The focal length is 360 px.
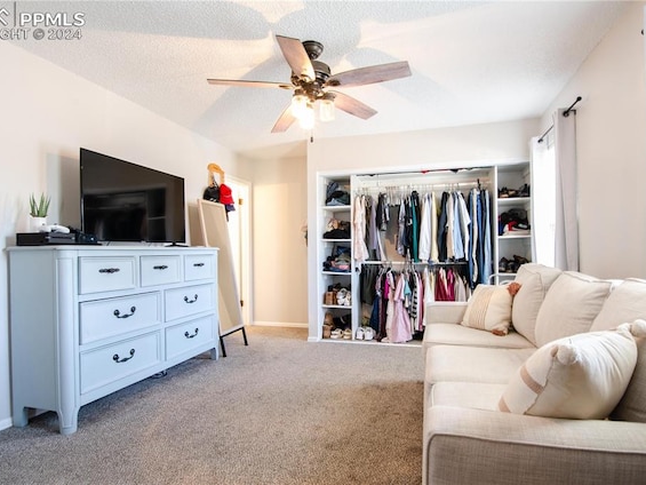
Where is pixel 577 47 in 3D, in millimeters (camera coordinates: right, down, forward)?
(1602, -1230, 2320)

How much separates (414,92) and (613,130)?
1.35 metres

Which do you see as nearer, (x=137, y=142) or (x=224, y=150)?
(x=137, y=142)

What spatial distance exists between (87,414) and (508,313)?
2.76 meters

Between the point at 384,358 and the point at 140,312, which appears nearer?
the point at 140,312

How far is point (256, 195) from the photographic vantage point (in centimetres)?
501

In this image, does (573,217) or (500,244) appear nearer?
(573,217)

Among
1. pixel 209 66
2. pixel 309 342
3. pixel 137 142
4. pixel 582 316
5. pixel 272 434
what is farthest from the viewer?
pixel 309 342

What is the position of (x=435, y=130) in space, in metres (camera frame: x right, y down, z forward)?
(1.18, -1.19, 3.84)

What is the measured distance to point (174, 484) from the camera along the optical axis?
1521 millimetres

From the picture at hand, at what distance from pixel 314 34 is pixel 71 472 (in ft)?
8.40

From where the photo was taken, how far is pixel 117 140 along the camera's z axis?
112 inches

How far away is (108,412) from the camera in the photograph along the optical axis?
7.20 feet

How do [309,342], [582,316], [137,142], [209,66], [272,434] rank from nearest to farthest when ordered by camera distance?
[582,316] < [272,434] < [209,66] < [137,142] < [309,342]

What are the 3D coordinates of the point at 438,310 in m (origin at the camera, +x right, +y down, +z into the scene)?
(0.88, 0.52, 2.76)

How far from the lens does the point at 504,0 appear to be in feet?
6.07

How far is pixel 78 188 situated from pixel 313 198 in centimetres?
232

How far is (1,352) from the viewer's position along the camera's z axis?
1994 mm

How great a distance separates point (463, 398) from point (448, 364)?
0.42 m

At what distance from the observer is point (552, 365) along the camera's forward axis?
0.89 meters

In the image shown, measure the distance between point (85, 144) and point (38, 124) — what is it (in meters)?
0.34

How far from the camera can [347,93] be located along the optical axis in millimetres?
2849

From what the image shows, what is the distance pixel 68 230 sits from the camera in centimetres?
215
